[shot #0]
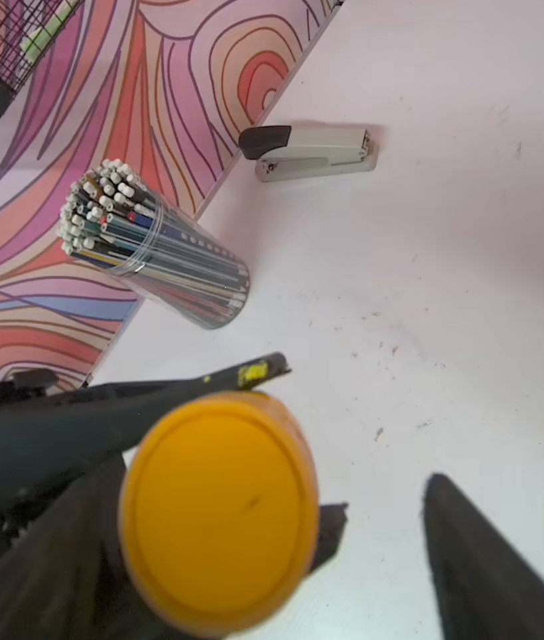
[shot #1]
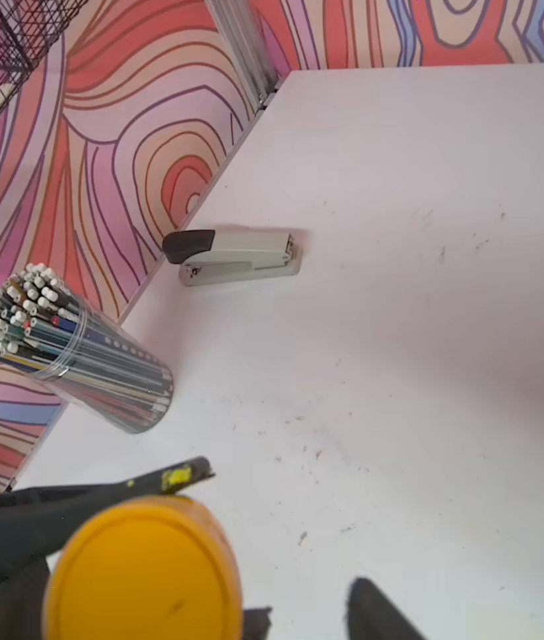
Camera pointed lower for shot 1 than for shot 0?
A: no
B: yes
A
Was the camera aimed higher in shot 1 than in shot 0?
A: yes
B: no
A
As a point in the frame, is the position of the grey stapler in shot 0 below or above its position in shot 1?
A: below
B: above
B
